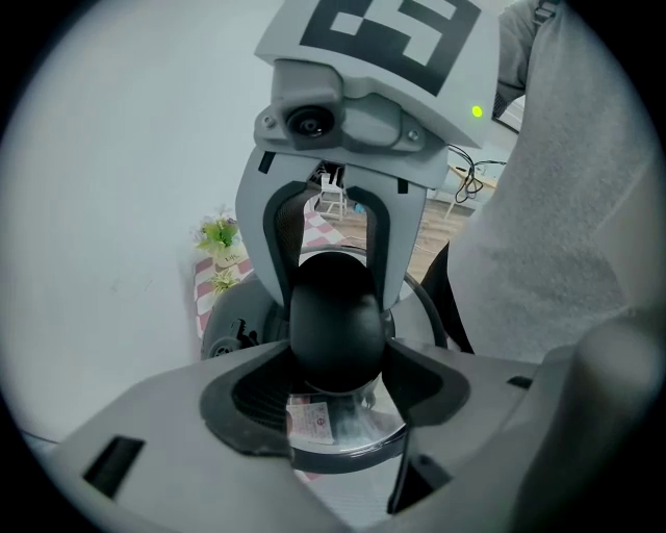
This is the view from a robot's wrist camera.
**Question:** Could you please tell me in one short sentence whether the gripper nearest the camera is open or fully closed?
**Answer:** It is open, with a gap between its fingers.

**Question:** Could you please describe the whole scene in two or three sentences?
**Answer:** A gripper in the foreground and a second gripper facing it, which has a black-and-white square marker on top, meet around a smooth, rounded black object above a round appliance or container. A person in a grey top is on the right, and a plain pale wall fills the left. Behind the container there are flowers, a pink-and-white checked cloth and a wooden-looking floor.

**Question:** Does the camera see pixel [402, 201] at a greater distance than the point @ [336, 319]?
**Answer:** Nope

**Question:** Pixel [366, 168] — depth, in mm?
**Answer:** 67 millimeters from the camera.

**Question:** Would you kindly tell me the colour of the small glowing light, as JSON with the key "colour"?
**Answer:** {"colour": "yellow-green"}

